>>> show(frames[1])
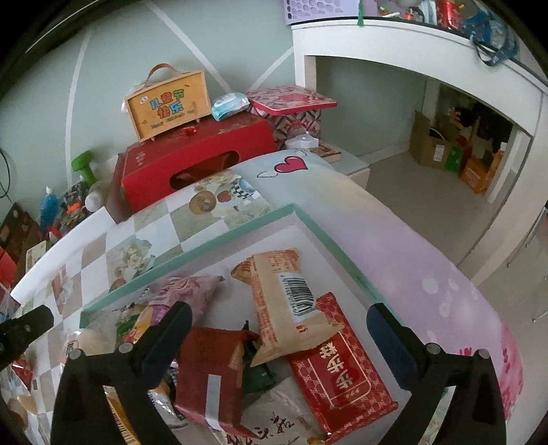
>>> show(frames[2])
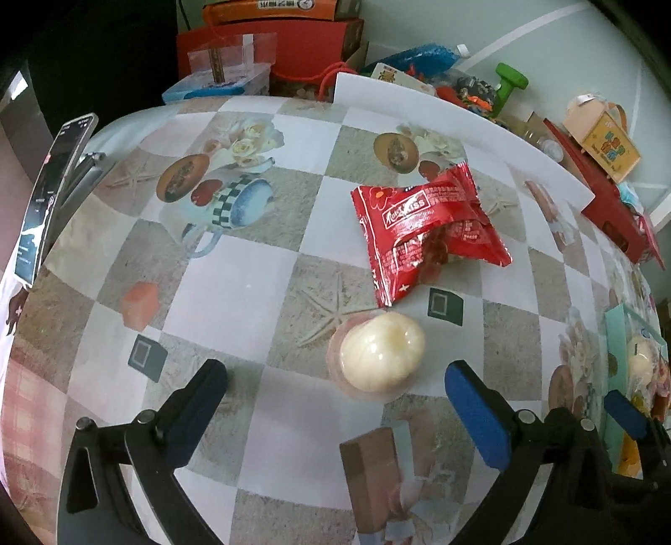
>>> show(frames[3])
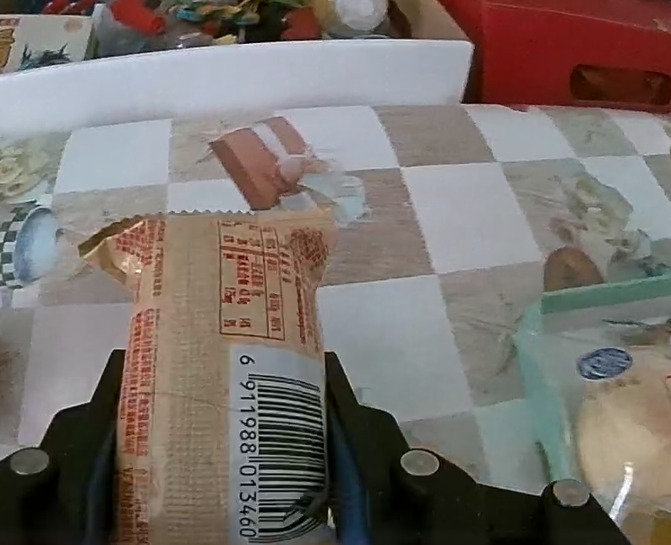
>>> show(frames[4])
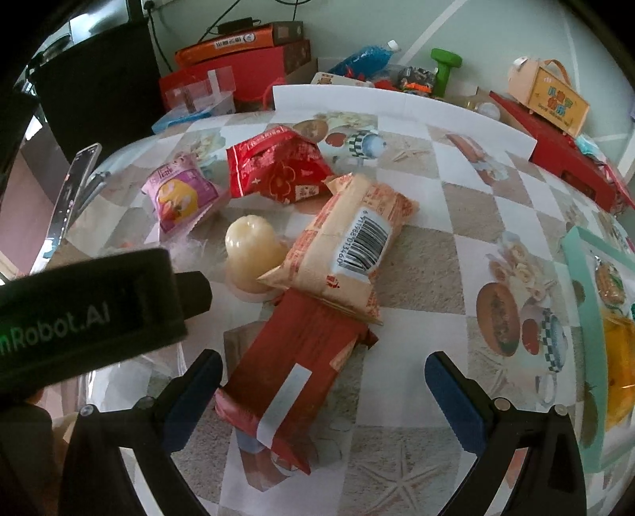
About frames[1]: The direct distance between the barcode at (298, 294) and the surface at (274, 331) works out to 3 cm.
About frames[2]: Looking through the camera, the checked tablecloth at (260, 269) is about 14 cm away.
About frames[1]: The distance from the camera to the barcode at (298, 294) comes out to 14 cm.
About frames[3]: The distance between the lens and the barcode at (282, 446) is 9 cm.
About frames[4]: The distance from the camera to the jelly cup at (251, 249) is 12 cm.
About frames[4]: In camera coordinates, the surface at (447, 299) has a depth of 14 cm.
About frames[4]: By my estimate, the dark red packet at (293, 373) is 10 cm from the camera.
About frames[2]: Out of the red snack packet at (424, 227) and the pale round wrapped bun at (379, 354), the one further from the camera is the red snack packet.
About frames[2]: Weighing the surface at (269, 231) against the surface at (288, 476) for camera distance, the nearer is the surface at (288, 476).
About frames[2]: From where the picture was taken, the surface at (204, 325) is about 12 cm away.
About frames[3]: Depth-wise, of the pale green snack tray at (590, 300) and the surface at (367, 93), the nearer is the pale green snack tray at (590, 300).
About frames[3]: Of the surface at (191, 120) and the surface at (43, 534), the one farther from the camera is the surface at (191, 120).
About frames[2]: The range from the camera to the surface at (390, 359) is 9 cm.
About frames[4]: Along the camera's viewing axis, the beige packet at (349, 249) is 11 cm out.
